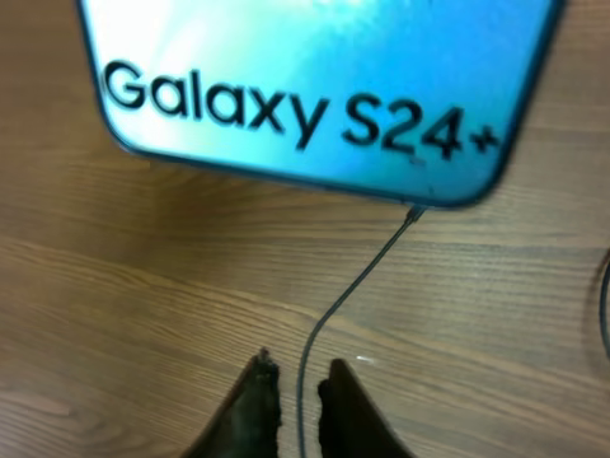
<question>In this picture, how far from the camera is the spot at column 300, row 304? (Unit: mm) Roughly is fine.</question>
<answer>407</answer>
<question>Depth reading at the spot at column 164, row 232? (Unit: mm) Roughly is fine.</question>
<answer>458</answer>
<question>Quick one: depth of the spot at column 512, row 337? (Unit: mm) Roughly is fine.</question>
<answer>357</answer>
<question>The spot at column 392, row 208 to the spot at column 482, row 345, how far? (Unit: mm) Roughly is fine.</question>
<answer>148</answer>
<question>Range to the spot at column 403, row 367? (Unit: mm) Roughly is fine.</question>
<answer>374</answer>
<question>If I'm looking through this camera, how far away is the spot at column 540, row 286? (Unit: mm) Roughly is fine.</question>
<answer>359</answer>
